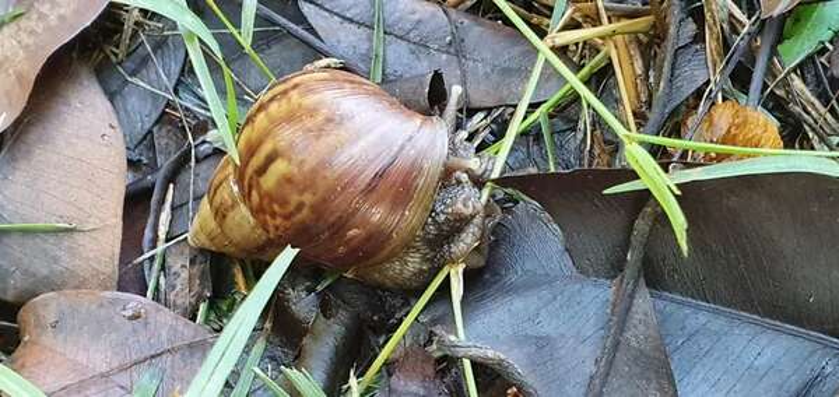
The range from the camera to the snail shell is 38.4 centimetres.
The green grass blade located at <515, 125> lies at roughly 41.4 centimetres from the camera.
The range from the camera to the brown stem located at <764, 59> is 41.3 centimetres.
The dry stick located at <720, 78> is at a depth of 41.3 centimetres.
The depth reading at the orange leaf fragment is 40.2 centimetres.
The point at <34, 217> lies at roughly 41.3 centimetres from the camera.
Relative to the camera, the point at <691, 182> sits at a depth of 37.4 centimetres.
